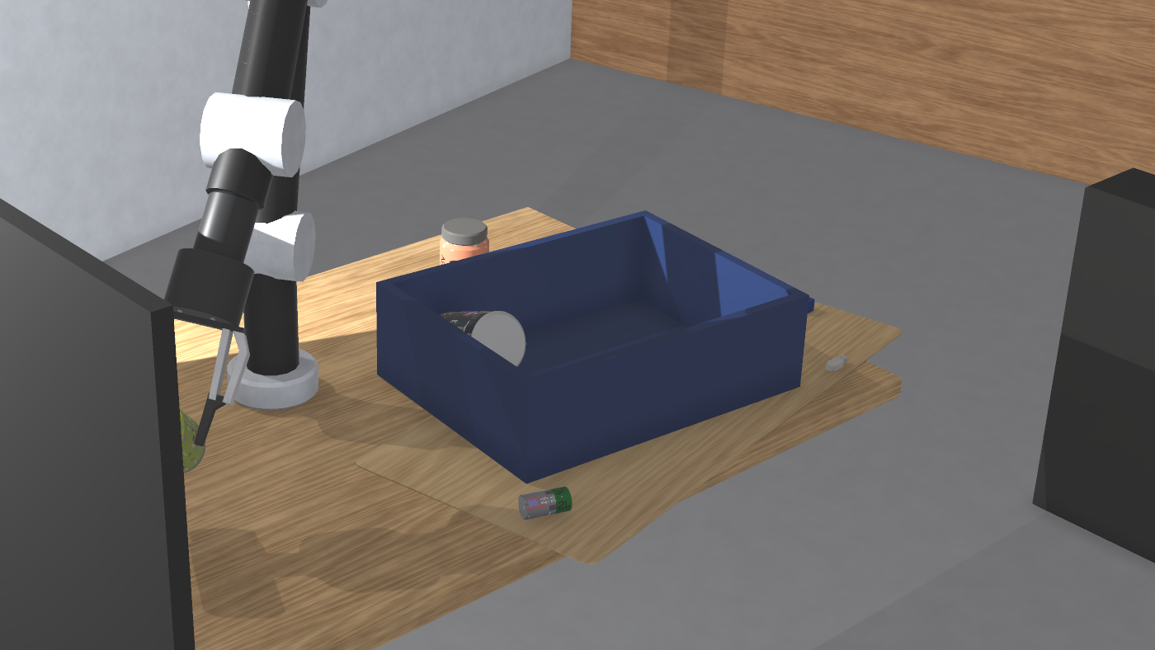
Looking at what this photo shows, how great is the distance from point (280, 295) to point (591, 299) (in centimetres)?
44.2

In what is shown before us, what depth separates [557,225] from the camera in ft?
8.662

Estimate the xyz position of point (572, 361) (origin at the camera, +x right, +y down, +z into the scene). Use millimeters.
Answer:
(-5, 44, 2257)

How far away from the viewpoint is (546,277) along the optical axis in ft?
7.565

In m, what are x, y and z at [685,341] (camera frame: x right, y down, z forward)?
(0.119, 0.019, 2.073)

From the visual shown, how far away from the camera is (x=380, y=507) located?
6.411 feet

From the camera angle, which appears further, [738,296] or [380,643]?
[738,296]

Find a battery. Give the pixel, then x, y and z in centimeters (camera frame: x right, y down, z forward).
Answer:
[544,502], at (-3.3, 18.3, 193.2)

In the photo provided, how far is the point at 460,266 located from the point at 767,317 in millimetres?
366

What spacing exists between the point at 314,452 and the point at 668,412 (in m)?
0.394

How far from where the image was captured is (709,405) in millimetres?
2139

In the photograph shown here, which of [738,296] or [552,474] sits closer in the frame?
[552,474]

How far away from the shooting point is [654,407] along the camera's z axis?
6.835 feet

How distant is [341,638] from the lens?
174.7cm

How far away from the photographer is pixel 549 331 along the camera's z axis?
2329mm

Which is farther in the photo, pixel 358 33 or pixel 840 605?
pixel 358 33

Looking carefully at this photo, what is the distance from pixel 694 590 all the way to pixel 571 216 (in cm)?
176.6

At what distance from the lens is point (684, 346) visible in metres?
2.075
